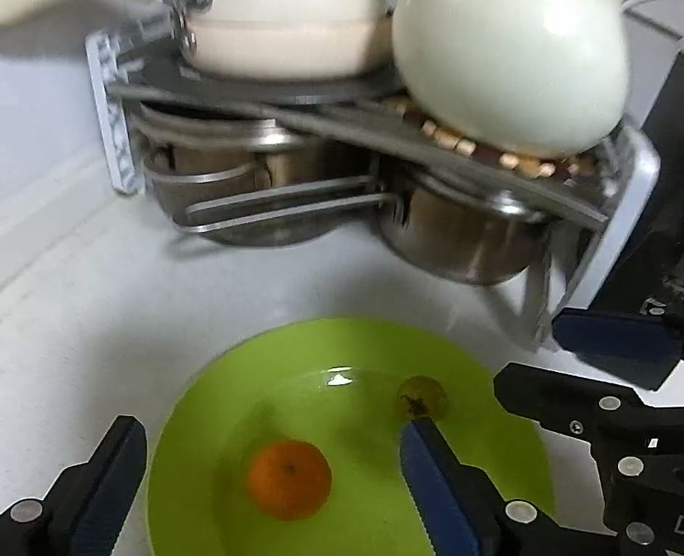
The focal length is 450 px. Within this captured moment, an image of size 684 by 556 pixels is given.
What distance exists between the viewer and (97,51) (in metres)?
0.280

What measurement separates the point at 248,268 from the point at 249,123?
0.117 meters

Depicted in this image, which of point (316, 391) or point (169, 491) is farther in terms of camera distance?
point (316, 391)

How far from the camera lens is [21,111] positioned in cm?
27.0

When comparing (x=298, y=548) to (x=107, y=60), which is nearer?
(x=298, y=548)

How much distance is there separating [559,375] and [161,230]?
337 mm

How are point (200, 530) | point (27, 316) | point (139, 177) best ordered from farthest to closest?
point (139, 177) → point (27, 316) → point (200, 530)

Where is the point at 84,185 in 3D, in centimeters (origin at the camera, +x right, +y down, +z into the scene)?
(-23.0, -8.9, 35.1)

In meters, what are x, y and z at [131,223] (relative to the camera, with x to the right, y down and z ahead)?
(-0.189, -0.052, 0.371)

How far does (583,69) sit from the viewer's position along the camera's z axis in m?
0.189

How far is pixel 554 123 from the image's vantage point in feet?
0.703

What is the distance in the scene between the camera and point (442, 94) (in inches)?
9.12

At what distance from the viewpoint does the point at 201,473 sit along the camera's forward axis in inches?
8.18

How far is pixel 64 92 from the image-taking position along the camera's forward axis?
302 millimetres

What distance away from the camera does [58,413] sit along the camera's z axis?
0.229 m

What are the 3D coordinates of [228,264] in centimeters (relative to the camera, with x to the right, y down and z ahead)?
(-8.9, -1.1, 34.4)

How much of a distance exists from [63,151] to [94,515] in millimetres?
363

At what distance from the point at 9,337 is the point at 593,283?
40.4 cm

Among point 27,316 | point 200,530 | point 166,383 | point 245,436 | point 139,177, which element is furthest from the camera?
point 139,177

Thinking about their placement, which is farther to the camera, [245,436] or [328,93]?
[328,93]

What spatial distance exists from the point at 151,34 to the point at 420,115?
247 millimetres

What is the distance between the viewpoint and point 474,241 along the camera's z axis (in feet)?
1.063

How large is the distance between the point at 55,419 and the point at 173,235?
0.190 meters
